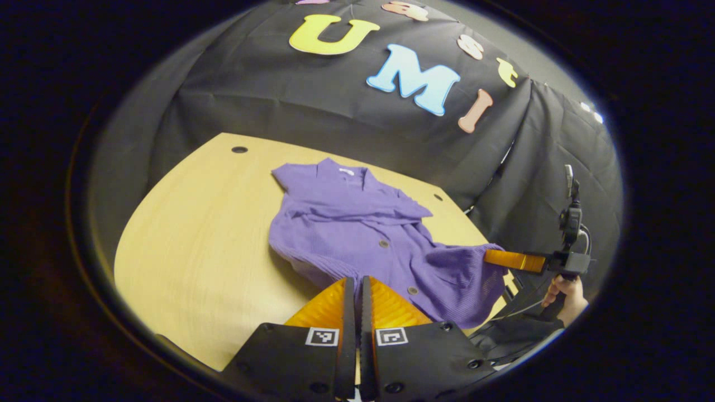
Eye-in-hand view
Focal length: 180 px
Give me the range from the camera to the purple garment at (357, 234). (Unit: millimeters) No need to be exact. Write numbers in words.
three hundred seventy-four millimetres
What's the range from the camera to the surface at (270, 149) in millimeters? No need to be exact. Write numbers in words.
five hundred eighty-three millimetres
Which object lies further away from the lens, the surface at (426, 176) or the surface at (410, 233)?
the surface at (426, 176)
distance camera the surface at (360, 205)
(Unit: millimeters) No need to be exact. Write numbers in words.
four hundred twenty-four millimetres
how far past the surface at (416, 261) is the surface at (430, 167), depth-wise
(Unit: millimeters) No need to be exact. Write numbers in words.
five hundred thirty-nine millimetres
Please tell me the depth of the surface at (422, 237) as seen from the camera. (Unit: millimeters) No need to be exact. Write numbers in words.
four hundred thirty-six millimetres
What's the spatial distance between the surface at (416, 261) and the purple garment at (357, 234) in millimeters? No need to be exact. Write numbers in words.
one hundred forty-six millimetres
